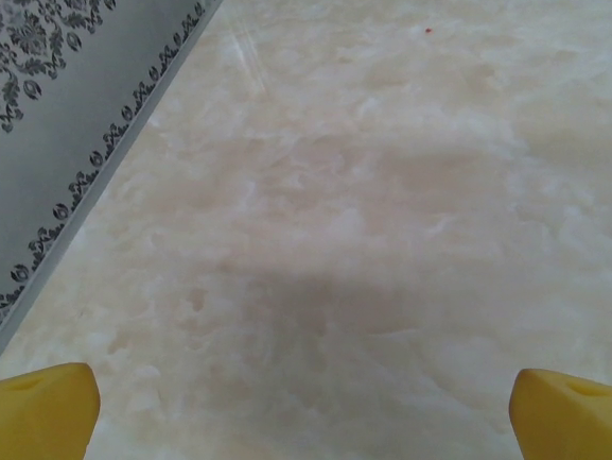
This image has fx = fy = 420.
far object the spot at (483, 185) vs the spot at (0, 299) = The spot at (0, 299).
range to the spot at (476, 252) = 8.2 in.
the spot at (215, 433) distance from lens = 7.4 in.
